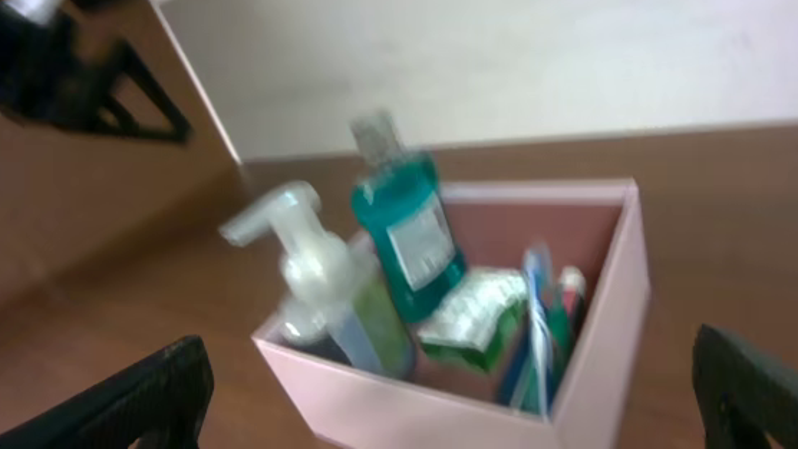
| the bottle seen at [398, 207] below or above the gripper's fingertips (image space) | Above. |
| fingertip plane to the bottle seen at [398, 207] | 24.1cm. |
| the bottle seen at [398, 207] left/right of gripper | Left. |
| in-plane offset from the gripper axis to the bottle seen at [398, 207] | Left: 2.8cm / down: 8.6cm. |
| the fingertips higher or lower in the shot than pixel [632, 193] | Lower. |
